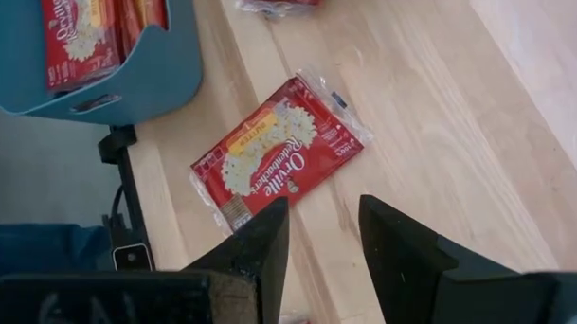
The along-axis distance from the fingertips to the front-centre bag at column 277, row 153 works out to 197 mm.
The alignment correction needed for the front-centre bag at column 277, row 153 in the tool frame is 28 mm left and 52 mm down.
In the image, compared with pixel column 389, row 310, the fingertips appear higher.
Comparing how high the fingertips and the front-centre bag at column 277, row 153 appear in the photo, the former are lower.
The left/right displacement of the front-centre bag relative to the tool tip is 28 mm left.
